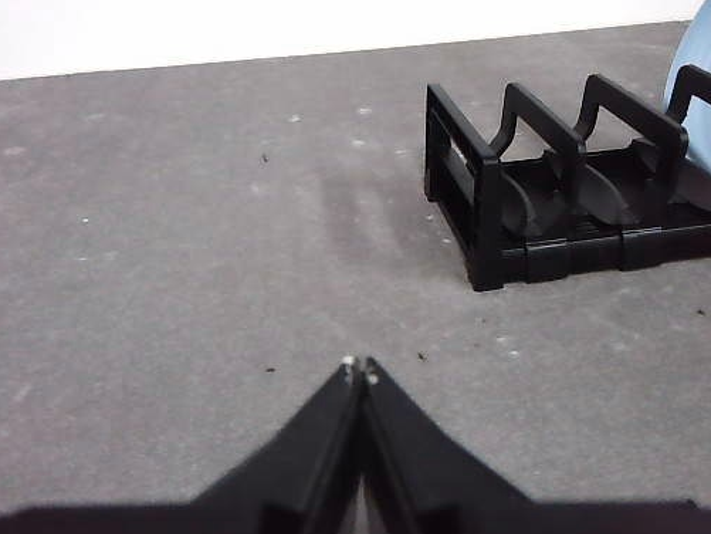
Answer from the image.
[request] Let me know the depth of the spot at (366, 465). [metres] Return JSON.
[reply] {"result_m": 0.11}
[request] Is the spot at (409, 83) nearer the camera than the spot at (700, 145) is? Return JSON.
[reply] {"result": false}
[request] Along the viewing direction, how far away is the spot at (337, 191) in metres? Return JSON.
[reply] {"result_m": 0.46}
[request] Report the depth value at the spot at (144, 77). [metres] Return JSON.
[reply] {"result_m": 0.70}
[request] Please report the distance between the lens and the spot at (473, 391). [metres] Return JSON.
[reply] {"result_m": 0.29}
